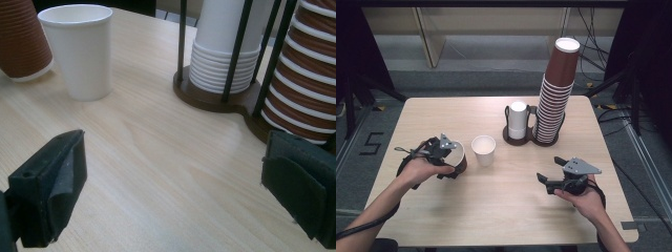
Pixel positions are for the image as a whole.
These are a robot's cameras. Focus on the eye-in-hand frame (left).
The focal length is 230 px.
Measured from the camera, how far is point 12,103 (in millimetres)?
252

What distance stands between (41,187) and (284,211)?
0.538ft

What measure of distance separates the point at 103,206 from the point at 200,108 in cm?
15.1

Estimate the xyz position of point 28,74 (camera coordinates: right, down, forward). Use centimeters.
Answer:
(-17.5, -6.4, 27.5)

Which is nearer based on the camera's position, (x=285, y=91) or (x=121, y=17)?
(x=285, y=91)

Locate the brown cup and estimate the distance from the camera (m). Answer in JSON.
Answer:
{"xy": [10, 39], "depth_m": 0.239}

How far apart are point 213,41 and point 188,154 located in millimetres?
119

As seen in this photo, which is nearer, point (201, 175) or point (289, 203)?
point (289, 203)

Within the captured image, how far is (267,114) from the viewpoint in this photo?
0.221m

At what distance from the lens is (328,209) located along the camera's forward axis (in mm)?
69

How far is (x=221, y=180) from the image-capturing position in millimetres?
185

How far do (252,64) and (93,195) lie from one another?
208mm

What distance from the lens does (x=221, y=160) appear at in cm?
20.2

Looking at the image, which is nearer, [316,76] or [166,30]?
[316,76]

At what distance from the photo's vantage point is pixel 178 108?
260mm

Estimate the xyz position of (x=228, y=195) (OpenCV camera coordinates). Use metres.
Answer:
(0.045, 0.052, 0.174)

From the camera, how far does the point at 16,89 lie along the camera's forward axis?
275 mm

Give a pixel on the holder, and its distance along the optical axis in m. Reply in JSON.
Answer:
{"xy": [214, 97], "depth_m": 0.260}

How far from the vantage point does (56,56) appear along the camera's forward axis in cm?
23.2
